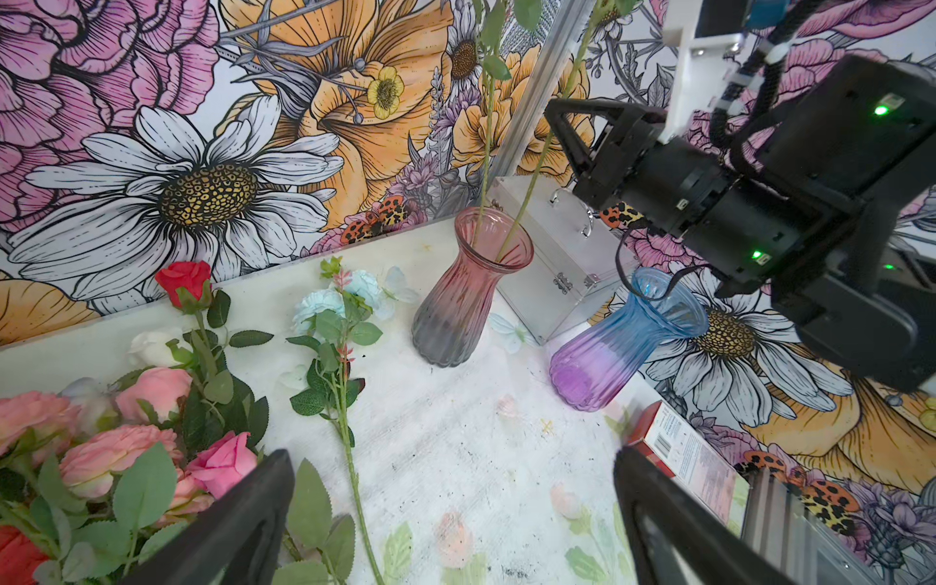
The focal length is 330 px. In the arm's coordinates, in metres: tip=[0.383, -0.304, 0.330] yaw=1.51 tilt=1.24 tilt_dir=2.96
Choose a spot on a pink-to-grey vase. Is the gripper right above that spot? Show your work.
Pink-to-grey vase: pixel (450, 318)
Where the gripper would land: (350, 568)
Offset right in the picture ~ 0.071 m
Offset up in the picture ~ 0.239 m
Picture right, in the arm's axes = (cos(yaw), sin(yaw)) = (cos(1.51), sin(1.51)) = (0.061, 0.998)
Picture up, in the arm's axes = (-sin(yaw), cos(yaw)) = (-0.998, 0.061)
Move = offset right * picture right + offset up * picture up = 0.071 * (0.061, 0.998) + 0.239 * (-0.998, 0.061) = (-0.234, 0.085) m
Target = tip + move = (0.383, -0.304) + (-0.234, 0.085) = (0.149, -0.219) m
Distance to move = sqrt((-0.234)**2 + 0.085**2) = 0.249 m
Lined up (within 0.02 m)? 0.249 >= 0.02, so no
